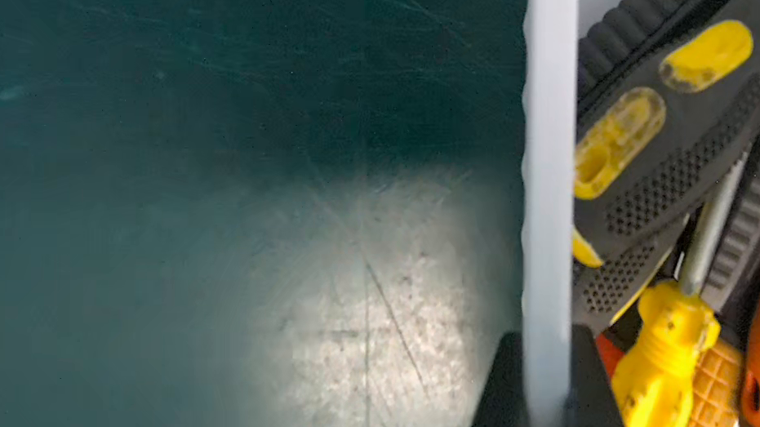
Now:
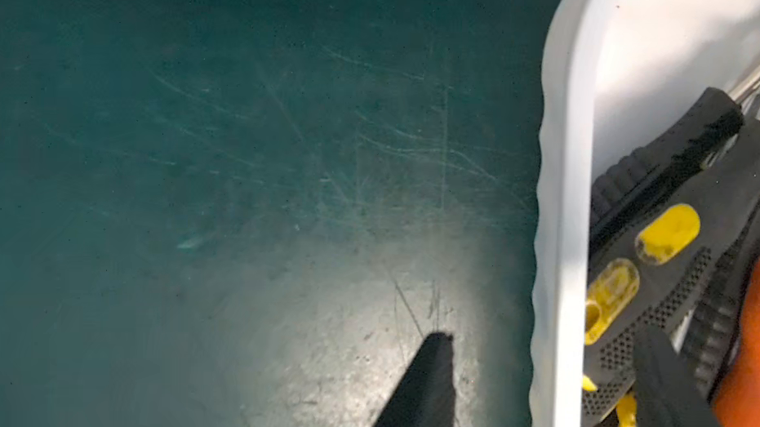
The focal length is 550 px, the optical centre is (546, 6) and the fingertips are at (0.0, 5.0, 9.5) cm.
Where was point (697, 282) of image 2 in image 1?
[747, 120]
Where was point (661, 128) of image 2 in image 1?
out of view
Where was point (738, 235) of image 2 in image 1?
out of view
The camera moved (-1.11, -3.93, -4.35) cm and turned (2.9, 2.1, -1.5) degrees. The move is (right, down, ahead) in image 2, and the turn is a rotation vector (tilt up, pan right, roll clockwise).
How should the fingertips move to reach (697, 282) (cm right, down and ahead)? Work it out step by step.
Match in image 1: (747, 120)
Lens distortion: small, but non-square pixels can throw off triangulation
Estimated depth ≈ 15.2 cm
Right of the camera ≈ 4.2 cm
Down from the camera ≈ 7.1 cm
Offset = (right, down, depth) - fingertips = (4.2, 7.1, 15.2) - (0.0, 5.0, 9.5) = (4.2, 2.1, 5.7) cm
Would closing now pinch that exact spot? no
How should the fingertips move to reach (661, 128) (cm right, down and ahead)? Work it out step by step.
Match in image 1: out of view, so can't triangulate
Estimated depth ≈ 18.0 cm
Right of the camera ≈ 3.8 cm
Down from the camera ≈ 3.7 cm
Offset = (right, down, depth) - fingertips = (3.8, 3.7, 18.0) - (0.0, 5.0, 9.5) = (3.8, -1.3, 8.5) cm
Would closing now pinch that exact spot? no
